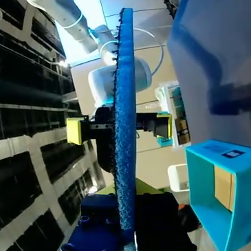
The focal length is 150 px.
I need to know which is nearer the camera, point 9,89 or point 68,76. -> point 9,89
I'd like the distance from the camera to point 95,175. -> 23.4 feet
What is the distance between the camera and point 37,172? -> 13.2 feet
Under 6.1 feet from the camera, point 34,205? -> no
farther from camera: point 18,158 or point 54,53? -> point 54,53
